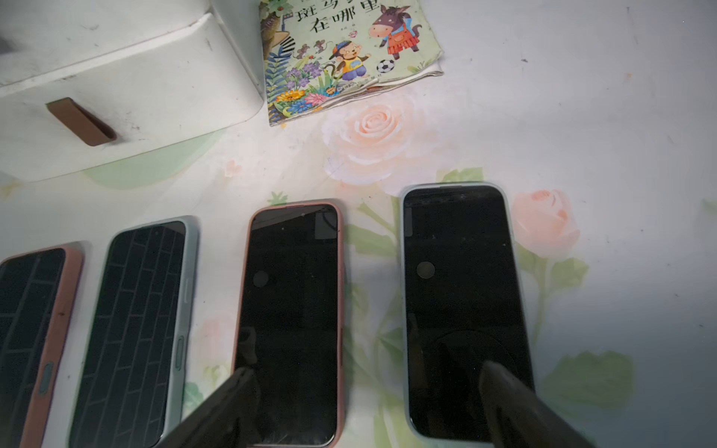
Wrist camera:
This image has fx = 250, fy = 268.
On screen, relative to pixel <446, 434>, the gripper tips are higher.
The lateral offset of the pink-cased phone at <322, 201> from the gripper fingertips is 0.033 meters left.
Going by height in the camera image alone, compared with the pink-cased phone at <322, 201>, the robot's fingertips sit lower.
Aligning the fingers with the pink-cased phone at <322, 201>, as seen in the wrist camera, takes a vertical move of 0.020 meters up.
